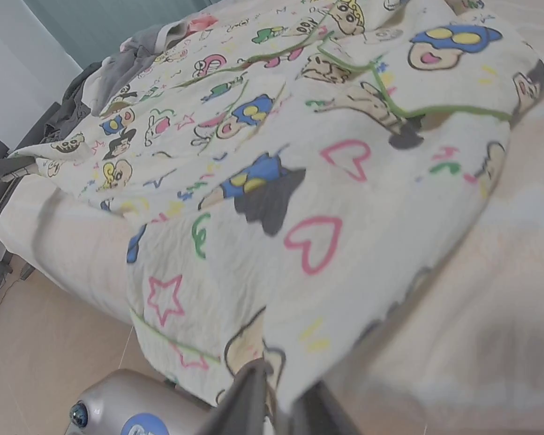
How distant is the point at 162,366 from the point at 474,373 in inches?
5.98

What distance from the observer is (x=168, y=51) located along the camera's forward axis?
1.489 ft

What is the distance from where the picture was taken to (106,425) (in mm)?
239

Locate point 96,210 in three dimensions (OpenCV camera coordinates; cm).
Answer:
(-16.7, -0.9, 20.0)

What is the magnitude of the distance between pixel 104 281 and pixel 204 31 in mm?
465

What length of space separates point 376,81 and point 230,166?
9.6cm

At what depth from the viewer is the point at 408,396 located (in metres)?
0.069

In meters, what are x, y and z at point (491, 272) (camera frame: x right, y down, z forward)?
(0.079, 0.018, 0.068)

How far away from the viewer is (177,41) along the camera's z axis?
539mm

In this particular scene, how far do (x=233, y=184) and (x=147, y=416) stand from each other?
353 mm

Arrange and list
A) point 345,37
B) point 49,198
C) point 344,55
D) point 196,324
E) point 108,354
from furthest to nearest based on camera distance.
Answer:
1. point 108,354
2. point 49,198
3. point 345,37
4. point 344,55
5. point 196,324

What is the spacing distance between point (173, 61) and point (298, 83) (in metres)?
0.355

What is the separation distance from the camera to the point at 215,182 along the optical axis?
0.130m

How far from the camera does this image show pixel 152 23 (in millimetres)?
1436

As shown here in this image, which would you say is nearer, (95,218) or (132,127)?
(95,218)

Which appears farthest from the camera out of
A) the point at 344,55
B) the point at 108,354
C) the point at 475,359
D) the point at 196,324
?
the point at 108,354

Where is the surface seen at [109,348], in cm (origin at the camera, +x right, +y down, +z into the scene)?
(-52.9, 41.8, 62.9)

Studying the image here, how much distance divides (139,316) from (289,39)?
279 mm

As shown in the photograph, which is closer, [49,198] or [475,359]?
[475,359]

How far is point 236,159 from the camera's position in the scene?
0.454 ft

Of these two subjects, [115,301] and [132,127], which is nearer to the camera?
[115,301]

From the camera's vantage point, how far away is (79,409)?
0.825 feet

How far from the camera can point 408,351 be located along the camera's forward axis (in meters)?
0.070
